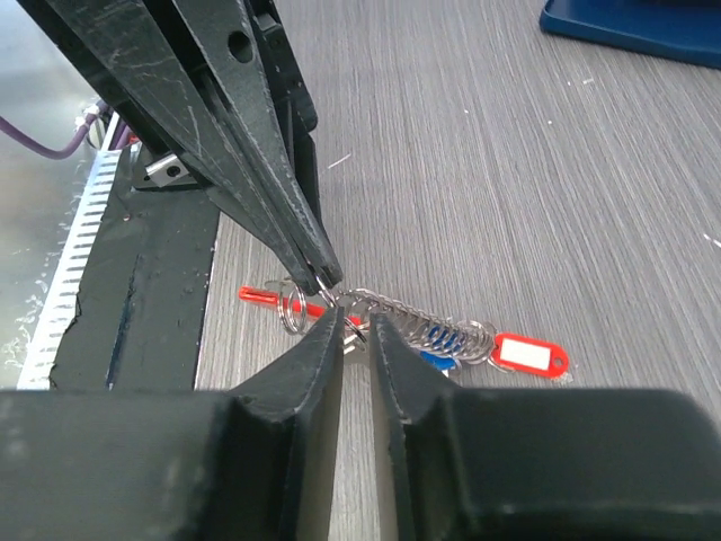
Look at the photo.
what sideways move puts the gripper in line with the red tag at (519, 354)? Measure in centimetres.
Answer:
Approximately 10.1 centimetres right.
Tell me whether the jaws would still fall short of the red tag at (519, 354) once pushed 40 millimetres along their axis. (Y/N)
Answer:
Y
